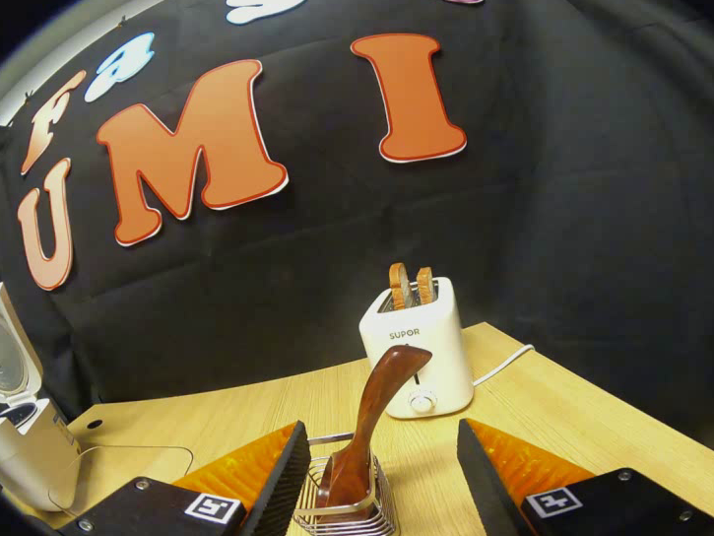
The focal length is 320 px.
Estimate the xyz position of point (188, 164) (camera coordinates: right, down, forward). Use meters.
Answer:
(-0.298, -0.211, 0.472)

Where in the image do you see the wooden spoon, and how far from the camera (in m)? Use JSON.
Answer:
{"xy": [362, 428], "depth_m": 0.173}

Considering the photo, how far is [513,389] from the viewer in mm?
366

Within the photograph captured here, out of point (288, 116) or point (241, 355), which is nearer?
point (288, 116)

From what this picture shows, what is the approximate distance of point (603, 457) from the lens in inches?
7.26

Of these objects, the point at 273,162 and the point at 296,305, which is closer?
the point at 273,162

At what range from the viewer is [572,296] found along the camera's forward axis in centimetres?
47.3

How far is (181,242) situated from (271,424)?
0.385 metres

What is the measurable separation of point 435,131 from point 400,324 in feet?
1.268

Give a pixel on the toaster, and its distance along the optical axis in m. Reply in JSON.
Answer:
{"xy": [421, 337], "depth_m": 0.339}

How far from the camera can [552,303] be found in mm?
509

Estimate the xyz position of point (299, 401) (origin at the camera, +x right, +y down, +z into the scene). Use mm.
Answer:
(-101, 257, 490)

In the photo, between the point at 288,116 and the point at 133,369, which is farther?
the point at 133,369

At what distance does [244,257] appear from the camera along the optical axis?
527 millimetres

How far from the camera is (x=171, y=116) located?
45.2cm

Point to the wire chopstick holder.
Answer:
(349, 511)

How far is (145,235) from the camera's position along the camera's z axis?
49.5 cm

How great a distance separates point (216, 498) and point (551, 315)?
0.612m

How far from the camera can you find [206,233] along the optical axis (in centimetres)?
50.9

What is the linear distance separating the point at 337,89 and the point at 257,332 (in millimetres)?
523
